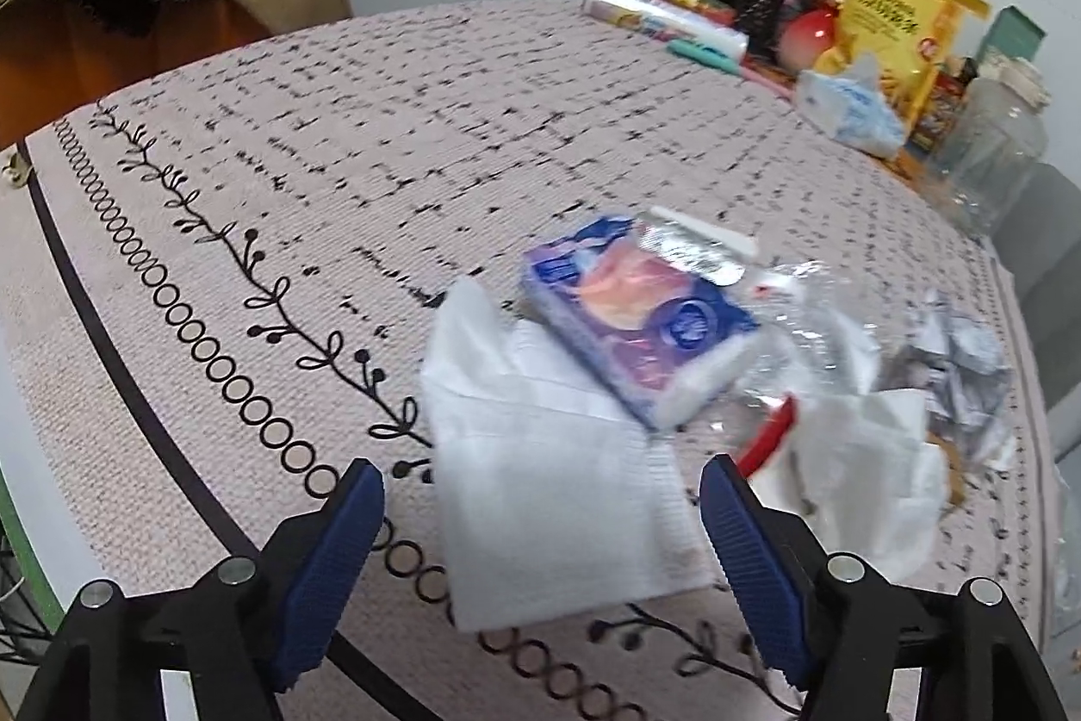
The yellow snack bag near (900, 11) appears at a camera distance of 51.5 centimetres.
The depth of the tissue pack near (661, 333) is 16.1 centimetres.
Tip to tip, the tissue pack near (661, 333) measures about 7.4 centimetres.
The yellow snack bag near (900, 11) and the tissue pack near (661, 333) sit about 74.1 centimetres from each other.
